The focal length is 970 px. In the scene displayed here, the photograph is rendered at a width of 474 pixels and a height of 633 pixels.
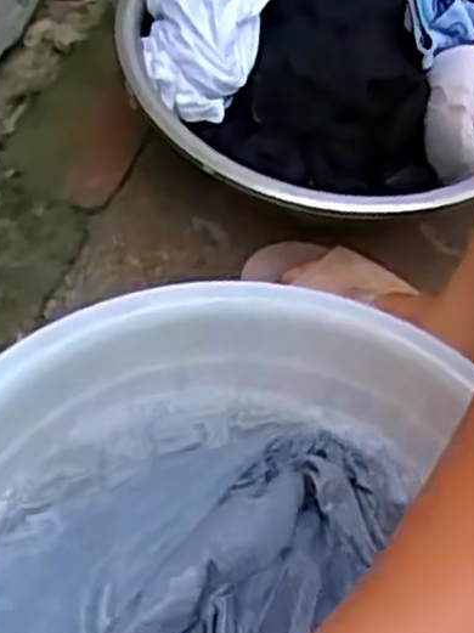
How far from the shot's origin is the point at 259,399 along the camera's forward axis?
645 millimetres

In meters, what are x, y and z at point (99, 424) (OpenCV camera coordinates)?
(-0.086, 0.067, 0.619)

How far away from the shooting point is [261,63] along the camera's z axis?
0.83 meters

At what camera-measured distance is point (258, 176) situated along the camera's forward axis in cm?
73.2

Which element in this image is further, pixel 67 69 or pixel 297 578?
pixel 67 69

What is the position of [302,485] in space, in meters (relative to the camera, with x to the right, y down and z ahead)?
(0.041, 0.104, 0.611)

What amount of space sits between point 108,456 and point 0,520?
7.3 cm

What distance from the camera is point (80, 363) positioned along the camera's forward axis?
57.7 centimetres

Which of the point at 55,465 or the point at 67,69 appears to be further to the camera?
the point at 67,69

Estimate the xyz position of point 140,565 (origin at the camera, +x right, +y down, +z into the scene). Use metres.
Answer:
(-0.054, 0.140, 0.564)

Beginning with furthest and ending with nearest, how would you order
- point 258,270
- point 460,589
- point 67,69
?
point 67,69 → point 258,270 → point 460,589

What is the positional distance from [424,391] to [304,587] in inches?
5.33

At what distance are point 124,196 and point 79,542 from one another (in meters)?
0.35

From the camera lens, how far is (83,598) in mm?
554

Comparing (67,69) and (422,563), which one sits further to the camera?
(67,69)

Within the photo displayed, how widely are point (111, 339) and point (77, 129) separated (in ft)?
1.19

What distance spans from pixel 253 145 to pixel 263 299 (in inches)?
9.28

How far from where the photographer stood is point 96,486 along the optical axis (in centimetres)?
59.9

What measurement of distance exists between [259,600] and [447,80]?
44.2 centimetres

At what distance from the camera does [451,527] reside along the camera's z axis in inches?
13.98

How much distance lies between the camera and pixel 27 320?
788mm

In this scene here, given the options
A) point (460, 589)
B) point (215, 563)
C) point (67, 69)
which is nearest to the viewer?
point (460, 589)

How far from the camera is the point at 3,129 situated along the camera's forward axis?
2.979ft
